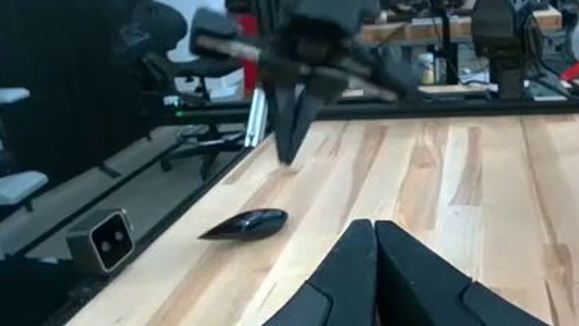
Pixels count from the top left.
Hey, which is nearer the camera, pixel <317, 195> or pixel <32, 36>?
pixel <317, 195>
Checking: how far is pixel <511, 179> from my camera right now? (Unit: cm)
50.0
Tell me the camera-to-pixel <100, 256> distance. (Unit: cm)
43.4
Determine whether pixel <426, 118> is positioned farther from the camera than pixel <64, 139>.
No
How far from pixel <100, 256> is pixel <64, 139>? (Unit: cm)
264.1
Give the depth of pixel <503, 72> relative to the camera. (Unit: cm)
68.2
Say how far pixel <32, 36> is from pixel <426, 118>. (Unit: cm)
253.3
